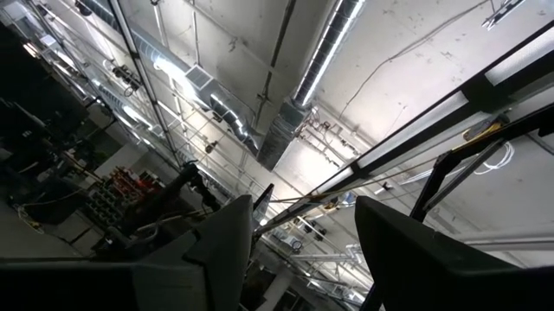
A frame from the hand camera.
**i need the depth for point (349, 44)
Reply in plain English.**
2.51 meters or so.

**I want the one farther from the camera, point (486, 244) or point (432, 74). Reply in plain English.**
Point (486, 244) is the more distant one.

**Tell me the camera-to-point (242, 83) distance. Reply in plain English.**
Somewhere near 3.76 meters.

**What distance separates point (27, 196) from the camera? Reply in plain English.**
It's about 3.46 meters away.

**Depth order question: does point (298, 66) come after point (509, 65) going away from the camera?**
yes

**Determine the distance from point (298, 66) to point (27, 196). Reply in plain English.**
Around 3.68 meters.

